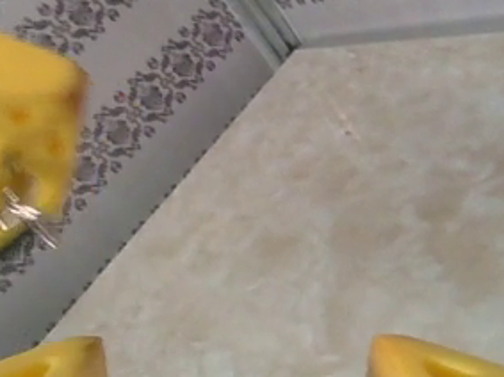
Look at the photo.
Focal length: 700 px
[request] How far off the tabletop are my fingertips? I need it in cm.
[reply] 26.9 cm.
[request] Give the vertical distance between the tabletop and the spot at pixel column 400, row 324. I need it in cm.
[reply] 0.0 cm.
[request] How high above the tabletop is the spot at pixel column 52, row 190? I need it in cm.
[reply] 27.4 cm.
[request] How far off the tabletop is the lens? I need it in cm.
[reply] 33.1 cm.
